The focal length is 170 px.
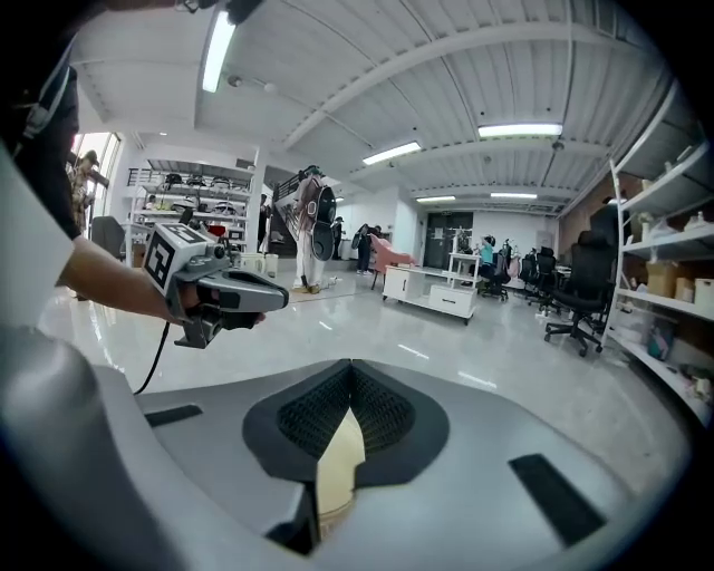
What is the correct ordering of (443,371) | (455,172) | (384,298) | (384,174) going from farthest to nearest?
(384,174)
(455,172)
(384,298)
(443,371)

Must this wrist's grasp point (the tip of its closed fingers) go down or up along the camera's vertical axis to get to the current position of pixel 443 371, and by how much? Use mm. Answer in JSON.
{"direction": "down", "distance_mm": 425}

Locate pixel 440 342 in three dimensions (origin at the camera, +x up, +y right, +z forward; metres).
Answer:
(-0.450, 0.602, 1.060)

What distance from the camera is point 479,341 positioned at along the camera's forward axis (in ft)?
3.490

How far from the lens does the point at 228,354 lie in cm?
69.3

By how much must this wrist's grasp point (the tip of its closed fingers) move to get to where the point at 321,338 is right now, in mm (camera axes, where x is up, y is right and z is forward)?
(-324, -195, 908)

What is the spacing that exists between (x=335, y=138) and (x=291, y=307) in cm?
345.5

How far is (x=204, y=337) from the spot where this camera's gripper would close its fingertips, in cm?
20.7

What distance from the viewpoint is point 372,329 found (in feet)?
4.000

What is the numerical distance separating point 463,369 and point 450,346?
0.889 ft

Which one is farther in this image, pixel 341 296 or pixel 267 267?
pixel 267 267

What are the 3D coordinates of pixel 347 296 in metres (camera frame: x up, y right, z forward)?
(-0.224, -0.083, 2.143)

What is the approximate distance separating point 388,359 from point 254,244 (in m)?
3.281

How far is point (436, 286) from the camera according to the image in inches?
62.65

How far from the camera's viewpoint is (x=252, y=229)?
9.716 feet

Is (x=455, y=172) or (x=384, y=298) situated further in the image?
(x=455, y=172)

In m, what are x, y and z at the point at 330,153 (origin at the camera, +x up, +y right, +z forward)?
(2.975, -0.548, 3.439)

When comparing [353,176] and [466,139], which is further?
[353,176]

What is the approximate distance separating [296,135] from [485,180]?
472.7 centimetres

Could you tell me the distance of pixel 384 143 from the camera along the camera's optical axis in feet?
9.540

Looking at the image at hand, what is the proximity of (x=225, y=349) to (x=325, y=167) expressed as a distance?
4.603 metres

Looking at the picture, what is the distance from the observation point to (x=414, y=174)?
4103 millimetres

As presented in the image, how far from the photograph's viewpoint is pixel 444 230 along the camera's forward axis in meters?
5.350

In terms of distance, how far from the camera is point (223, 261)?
8.09 inches

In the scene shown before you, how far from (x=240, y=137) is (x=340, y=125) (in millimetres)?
2007

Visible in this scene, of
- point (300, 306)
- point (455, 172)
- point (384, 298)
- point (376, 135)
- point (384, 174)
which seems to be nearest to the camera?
point (300, 306)

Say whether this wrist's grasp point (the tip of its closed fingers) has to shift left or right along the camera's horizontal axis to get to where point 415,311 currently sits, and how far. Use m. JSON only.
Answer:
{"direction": "right", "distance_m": 0.672}
